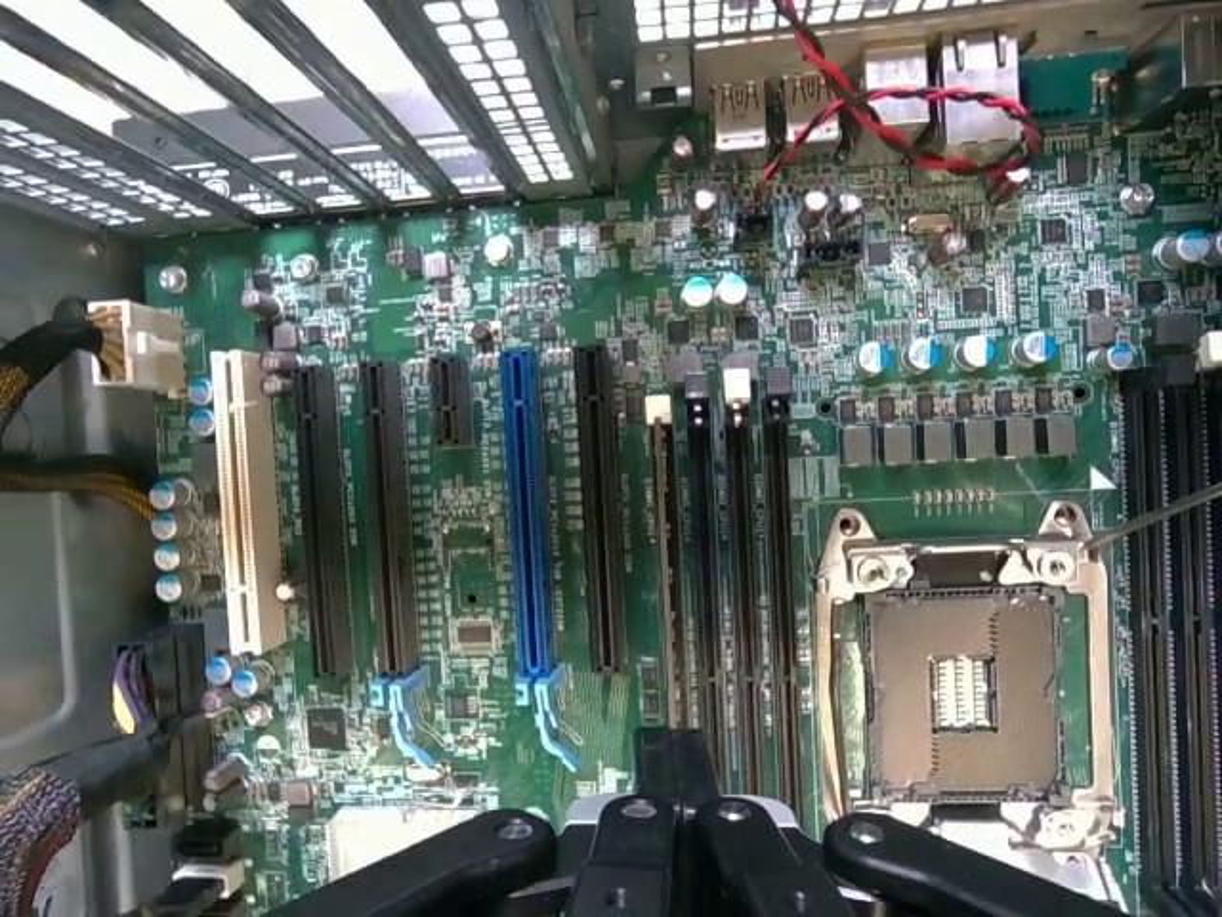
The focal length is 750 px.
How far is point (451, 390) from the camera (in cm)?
20.8
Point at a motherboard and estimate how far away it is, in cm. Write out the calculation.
Position in the image: (562, 476)
Opposite edges: (190, 486), (1190, 484)
Apparent span = √((1190 - 190)² + (486 - 484)²) = 1000 px
Actual span ≈ 27.6 cm
Depth = focal length × actual span / apparent span = 750 × 27.6 / 1000 = 20.7 cm
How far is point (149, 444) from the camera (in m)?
0.23
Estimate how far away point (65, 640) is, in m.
0.20
